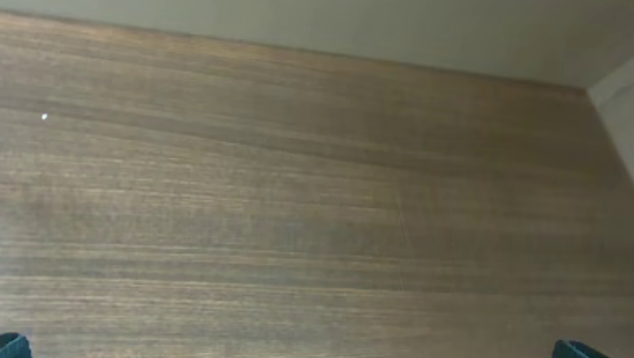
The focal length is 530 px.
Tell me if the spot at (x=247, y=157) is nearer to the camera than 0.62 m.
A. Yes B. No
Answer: A.
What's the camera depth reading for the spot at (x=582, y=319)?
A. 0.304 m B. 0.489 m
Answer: B.
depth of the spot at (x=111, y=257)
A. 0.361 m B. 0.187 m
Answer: A.
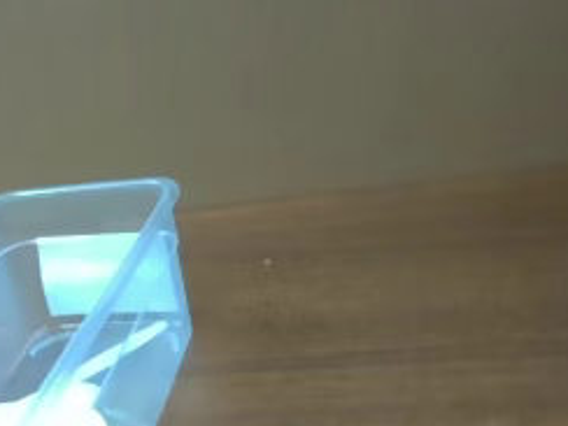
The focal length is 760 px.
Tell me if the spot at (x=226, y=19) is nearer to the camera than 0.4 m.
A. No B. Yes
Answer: A.
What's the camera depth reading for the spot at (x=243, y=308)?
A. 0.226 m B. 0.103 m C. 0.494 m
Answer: C.
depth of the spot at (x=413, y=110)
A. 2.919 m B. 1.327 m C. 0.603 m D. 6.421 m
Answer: C.
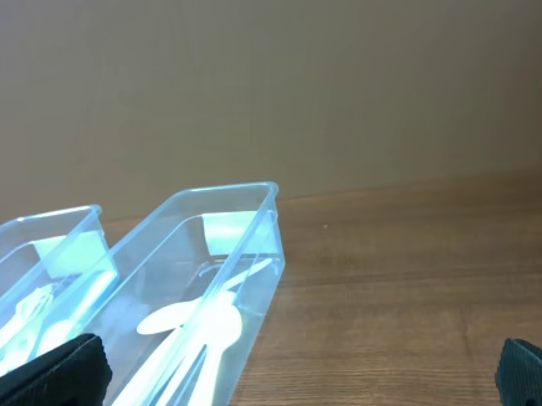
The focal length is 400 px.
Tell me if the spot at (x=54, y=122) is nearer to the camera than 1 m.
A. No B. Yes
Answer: B.
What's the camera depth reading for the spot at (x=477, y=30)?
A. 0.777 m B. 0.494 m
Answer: B.
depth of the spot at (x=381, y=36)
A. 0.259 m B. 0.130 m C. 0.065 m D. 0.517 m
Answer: D.
